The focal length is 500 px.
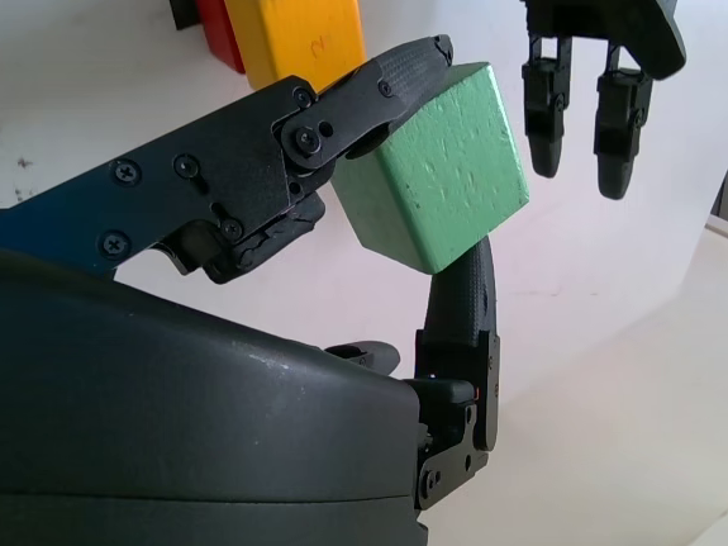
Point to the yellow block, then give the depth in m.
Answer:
(299,20), 0.210 m

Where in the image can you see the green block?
(437, 185)

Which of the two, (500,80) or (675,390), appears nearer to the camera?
(500,80)

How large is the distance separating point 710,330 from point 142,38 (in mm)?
968

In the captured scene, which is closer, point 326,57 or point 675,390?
point 326,57

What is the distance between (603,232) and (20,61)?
1.982ft

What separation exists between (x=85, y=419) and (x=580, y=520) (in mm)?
820

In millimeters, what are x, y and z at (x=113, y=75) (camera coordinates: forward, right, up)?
(272, -137, 108)

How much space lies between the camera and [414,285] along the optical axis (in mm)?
491

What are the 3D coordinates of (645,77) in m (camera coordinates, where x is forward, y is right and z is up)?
(0.283, 0.165, 0.114)

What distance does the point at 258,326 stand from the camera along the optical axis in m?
0.418

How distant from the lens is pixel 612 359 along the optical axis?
2.743 ft

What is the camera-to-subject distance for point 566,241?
23.16 inches

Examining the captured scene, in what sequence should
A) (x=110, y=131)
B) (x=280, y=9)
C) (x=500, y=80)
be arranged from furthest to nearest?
(x=500, y=80), (x=110, y=131), (x=280, y=9)

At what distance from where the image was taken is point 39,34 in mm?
246

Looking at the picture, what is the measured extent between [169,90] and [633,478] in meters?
0.798

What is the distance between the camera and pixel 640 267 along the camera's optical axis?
0.726m

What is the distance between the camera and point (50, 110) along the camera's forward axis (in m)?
0.266

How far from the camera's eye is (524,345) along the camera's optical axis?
2.204 feet
